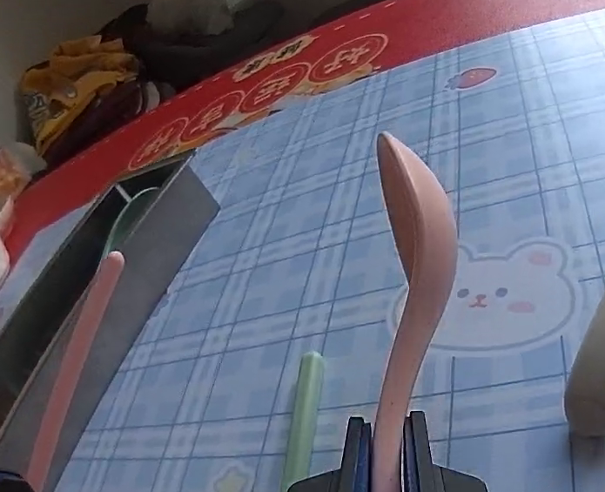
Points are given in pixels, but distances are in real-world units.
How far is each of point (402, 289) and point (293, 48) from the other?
41.1 centimetres

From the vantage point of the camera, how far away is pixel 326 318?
0.208 m

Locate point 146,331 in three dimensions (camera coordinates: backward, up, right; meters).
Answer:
(-0.276, -0.043, -0.084)

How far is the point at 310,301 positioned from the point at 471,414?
0.092 metres

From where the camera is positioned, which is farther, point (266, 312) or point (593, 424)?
point (266, 312)

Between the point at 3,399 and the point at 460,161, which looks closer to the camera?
the point at 460,161

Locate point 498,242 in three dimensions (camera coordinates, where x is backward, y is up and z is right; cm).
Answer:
(-18.8, 0.2, 7.1)

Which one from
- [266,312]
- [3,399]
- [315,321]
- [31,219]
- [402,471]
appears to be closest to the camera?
[402,471]

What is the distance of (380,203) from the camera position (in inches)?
9.69

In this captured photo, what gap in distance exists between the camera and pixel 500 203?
0.204 m

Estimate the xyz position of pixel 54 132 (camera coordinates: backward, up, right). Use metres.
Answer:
(-0.885, 0.210, -0.450)

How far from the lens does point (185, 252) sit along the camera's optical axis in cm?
30.9

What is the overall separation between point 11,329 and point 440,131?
273 millimetres

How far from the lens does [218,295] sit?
10.28 inches

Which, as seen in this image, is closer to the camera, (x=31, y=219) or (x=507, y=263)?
(x=507, y=263)

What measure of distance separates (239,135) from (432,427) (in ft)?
1.027

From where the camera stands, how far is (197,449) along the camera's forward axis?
0.193 metres

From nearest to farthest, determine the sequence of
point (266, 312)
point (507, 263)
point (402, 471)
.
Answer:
point (402, 471)
point (507, 263)
point (266, 312)

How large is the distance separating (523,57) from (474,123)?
0.072 meters

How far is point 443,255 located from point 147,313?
20.4 centimetres

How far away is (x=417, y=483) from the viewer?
8.8 centimetres

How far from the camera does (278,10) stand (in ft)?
3.697

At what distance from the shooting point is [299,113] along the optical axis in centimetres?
38.3
